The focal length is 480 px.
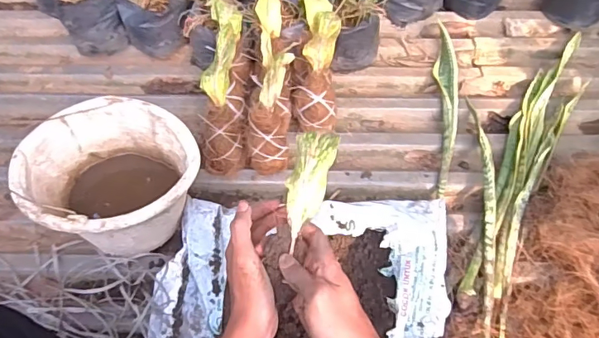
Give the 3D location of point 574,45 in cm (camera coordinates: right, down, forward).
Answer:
(54.2, -24.4, 93.7)

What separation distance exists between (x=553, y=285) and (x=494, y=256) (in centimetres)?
8.7

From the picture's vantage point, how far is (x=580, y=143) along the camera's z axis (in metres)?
0.848

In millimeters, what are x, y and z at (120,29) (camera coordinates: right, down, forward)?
(-350, -273, 930)

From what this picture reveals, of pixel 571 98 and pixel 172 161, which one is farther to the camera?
pixel 571 98

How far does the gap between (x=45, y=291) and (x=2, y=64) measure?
513mm

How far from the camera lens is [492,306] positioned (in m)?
0.690

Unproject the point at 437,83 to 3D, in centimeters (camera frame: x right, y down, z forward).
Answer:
(26.7, -16.6, 92.3)

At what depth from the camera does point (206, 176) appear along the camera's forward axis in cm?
82.9

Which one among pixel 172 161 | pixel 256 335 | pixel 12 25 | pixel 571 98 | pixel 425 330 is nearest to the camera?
pixel 256 335

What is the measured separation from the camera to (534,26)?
1009 mm

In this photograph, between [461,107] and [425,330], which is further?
[461,107]

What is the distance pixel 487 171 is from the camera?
789mm

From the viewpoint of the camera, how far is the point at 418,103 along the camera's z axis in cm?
90.6

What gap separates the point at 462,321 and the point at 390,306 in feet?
0.409

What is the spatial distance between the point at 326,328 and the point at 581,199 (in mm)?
507

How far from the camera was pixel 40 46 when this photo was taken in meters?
1.009

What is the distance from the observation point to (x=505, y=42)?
96.7 centimetres

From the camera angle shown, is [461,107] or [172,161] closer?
[172,161]

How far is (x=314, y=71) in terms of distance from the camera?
81.0 centimetres

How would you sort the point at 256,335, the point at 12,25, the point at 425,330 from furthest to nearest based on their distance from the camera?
the point at 12,25, the point at 425,330, the point at 256,335

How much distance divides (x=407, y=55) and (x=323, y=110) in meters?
0.267

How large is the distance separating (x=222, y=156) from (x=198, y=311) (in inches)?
10.08
